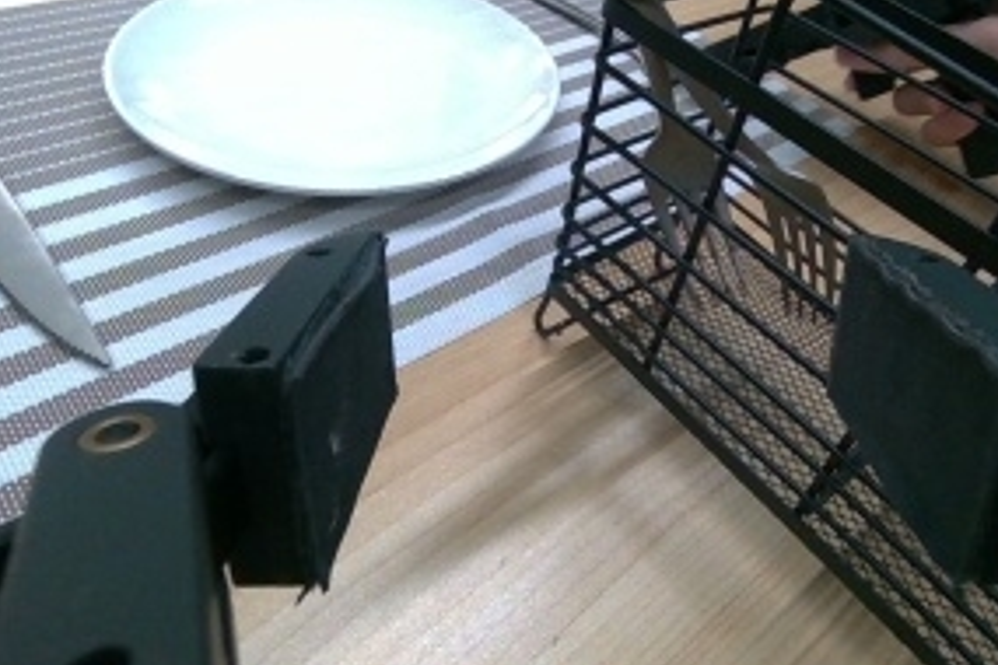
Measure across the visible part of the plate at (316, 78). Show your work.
Real size ≈ 19.4 cm
Opposite edges: (106, 82), (558, 82)
Size in the image = 558 − 106 = 452 px
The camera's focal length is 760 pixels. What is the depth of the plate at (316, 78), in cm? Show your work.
Distance = focal length × real size / size in the image = 760 × 19.4 / 452 = 32.6 cm
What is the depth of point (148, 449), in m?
0.069
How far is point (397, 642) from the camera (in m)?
0.193
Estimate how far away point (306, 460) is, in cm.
7.8
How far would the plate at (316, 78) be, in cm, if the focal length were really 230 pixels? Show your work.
Distance = focal length × real size / size in the image = 230 × 19.4 / 452 = 9.9 cm
